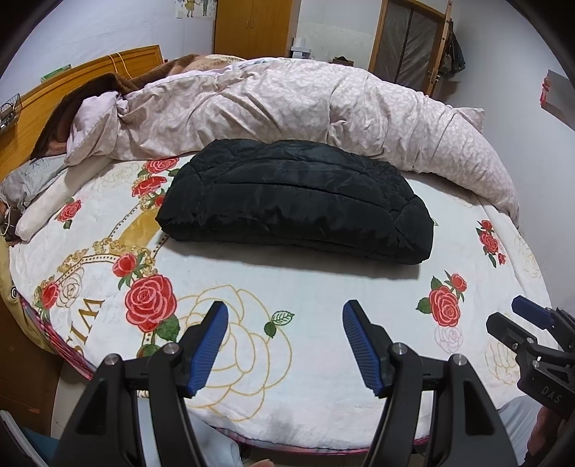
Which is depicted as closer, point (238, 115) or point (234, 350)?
point (234, 350)

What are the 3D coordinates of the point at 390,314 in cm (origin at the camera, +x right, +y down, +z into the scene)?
(17.5, 11.3, 32.4)

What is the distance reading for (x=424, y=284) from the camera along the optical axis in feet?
1.20

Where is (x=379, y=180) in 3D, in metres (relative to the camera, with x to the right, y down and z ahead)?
(0.187, -0.129, 0.394)

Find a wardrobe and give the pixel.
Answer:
(251,25)

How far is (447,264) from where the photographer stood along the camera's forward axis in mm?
402

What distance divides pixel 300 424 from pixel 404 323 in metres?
0.23

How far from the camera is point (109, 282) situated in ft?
0.97

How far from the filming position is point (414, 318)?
1.047 ft

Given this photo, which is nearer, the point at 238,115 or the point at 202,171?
the point at 202,171

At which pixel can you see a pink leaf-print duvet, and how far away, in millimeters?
(287, 104), 530 millimeters

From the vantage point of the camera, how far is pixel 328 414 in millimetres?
222

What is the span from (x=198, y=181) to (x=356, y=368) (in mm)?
392

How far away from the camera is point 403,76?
2002mm

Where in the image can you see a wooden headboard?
(54,93)

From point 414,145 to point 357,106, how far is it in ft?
0.70

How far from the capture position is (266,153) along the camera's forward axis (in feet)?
1.32

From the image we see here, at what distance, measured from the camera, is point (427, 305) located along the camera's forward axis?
0.34 metres

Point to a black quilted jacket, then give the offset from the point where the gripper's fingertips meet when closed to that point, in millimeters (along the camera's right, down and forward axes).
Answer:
(298, 200), offset (20, -101, 192)

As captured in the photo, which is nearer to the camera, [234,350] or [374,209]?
[234,350]

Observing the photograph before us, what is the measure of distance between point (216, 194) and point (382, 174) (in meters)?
0.34
